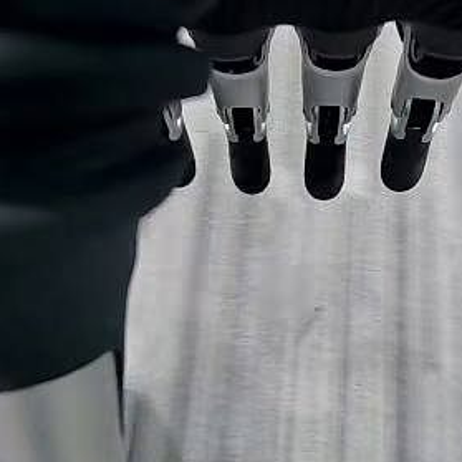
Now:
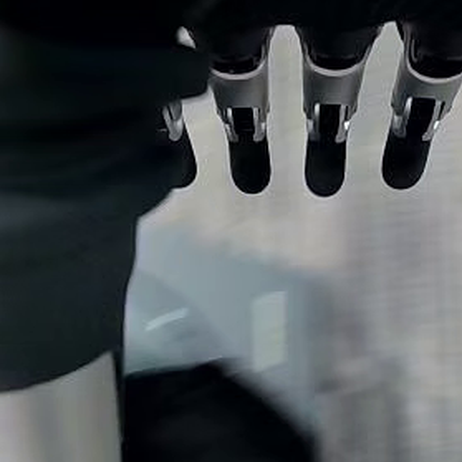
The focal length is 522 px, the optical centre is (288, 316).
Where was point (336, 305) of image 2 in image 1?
[153, 422]
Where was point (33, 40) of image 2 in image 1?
on the gripper
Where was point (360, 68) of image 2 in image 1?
on the gripper
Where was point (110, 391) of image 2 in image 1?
on the gripper
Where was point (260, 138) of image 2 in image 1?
on the gripper
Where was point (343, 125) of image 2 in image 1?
on the gripper
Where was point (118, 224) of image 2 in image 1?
on the gripper
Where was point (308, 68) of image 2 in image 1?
on the gripper
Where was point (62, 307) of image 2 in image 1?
on the gripper
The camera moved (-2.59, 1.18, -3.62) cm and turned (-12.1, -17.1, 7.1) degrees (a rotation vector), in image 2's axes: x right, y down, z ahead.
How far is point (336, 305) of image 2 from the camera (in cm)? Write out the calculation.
Same point in image 1: (153, 422)
Lens distortion: small
Without the rotation = (153, 422) rotated by (12.1, 17.1, -7.1) degrees = (320, 314)
Disparity in x = 320 - 336 = -16 px
Pixels from centre = 320 - 288 = 32 px
Depth = (focal length × move right - pixels from centre × move ahead) / disparity = (522 × (-2.59) - 32 × (-3.62)) / (-16) = (-1351.98 - (-115.84)) / (-16) = -1236.14 / (-16) = 77.3 cm
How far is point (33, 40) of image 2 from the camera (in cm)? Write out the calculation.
Same point in image 1: it moves with the camera, so can't triangulate
Depth ≈ 5.0 cm
